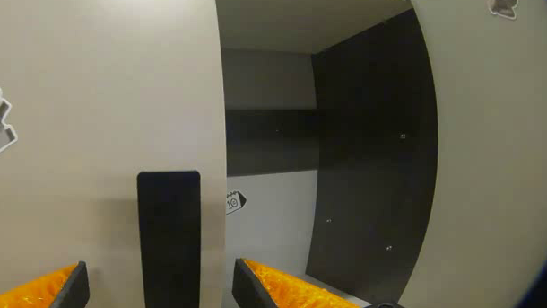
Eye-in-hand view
point (362, 158) distance from viewpoint ... 42.3 centimetres
point (64, 181) z-depth ... 14.2 centimetres
distance from camera to the long black vertical handle near (169, 261) ... 14.8 centimetres
range point (55, 268) to the long black vertical handle near (169, 261) ... 8.9 centimetres
point (21, 50) depth ... 12.1 centimetres
